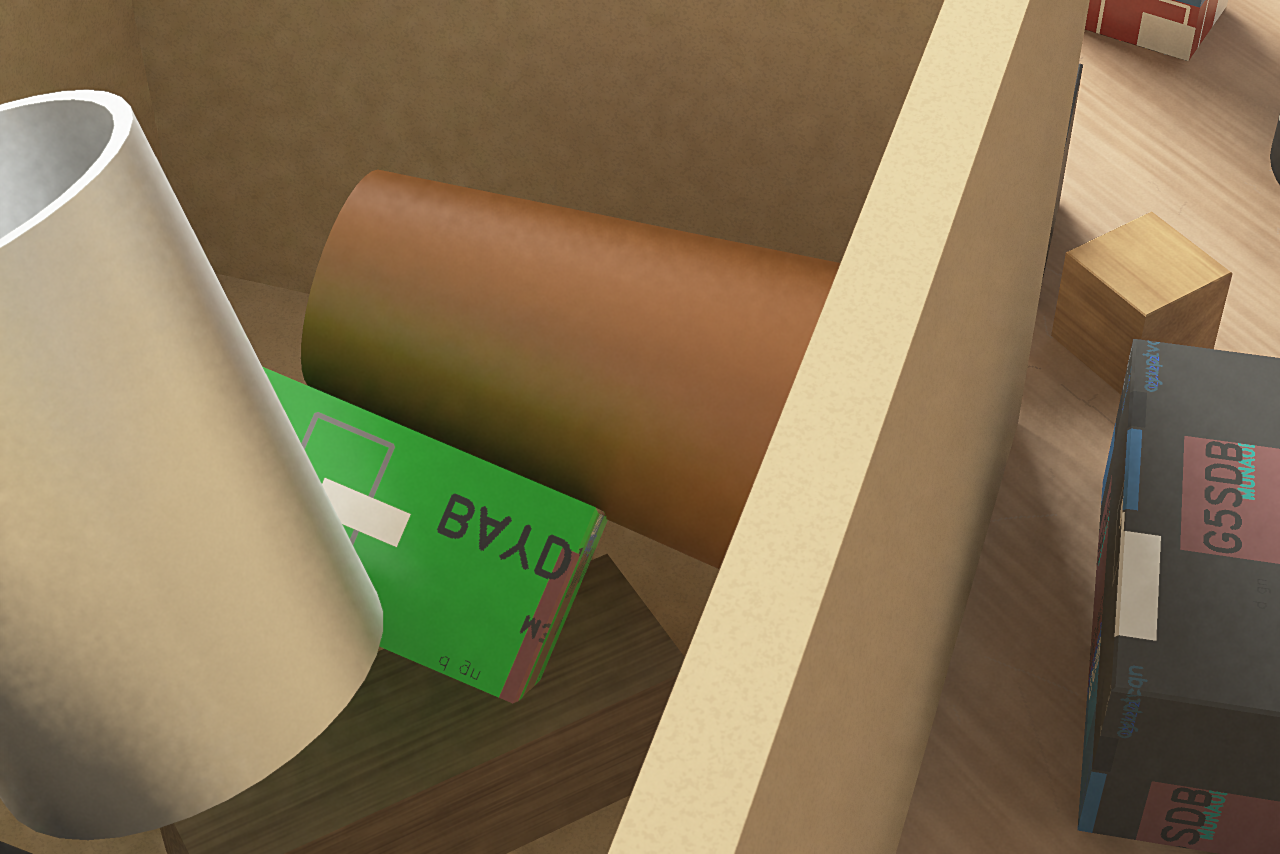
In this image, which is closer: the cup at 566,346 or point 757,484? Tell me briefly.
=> Measured from the camera, the closer of the cup at 566,346 and point 757,484 is point 757,484.
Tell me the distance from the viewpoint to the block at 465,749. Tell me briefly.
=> The distance between the lens and the block at 465,749 is 47.1 centimetres.
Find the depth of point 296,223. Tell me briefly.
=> From the viewpoint of this photo, point 296,223 is 61.4 centimetres away.
